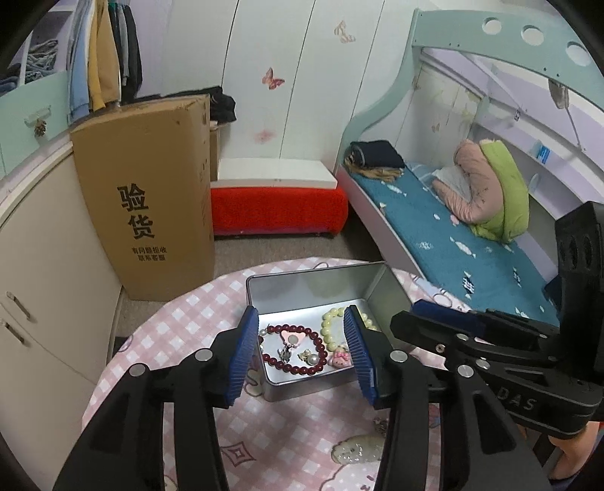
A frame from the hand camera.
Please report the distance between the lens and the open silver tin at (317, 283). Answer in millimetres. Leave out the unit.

227

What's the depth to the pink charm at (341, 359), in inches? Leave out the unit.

8.4

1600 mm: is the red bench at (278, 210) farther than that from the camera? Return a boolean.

false

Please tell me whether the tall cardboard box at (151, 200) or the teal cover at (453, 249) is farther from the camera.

teal cover

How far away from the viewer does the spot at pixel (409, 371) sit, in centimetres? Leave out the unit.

6.7

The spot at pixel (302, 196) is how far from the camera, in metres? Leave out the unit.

1.217

